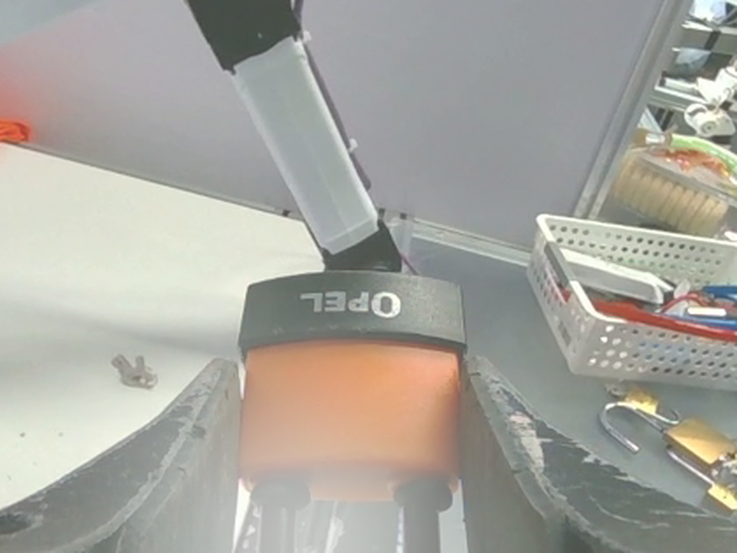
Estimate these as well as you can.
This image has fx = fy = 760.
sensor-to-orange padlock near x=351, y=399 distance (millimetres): 137
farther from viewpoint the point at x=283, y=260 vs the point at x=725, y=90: point at x=725, y=90
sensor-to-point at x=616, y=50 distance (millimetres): 881
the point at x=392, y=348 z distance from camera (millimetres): 143
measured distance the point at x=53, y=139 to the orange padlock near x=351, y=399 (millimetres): 1008
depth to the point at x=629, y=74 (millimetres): 893
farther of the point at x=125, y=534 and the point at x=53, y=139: point at x=53, y=139
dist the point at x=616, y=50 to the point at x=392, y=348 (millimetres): 837
